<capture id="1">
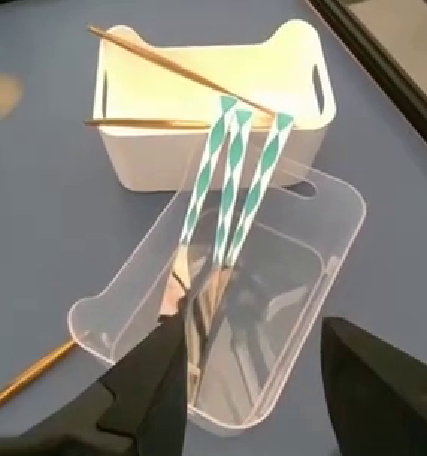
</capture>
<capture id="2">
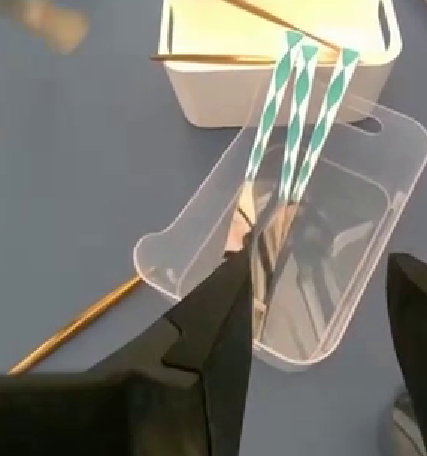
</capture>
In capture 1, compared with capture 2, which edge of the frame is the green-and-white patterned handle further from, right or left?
right
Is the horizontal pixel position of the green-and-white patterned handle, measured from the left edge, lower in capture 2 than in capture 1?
no
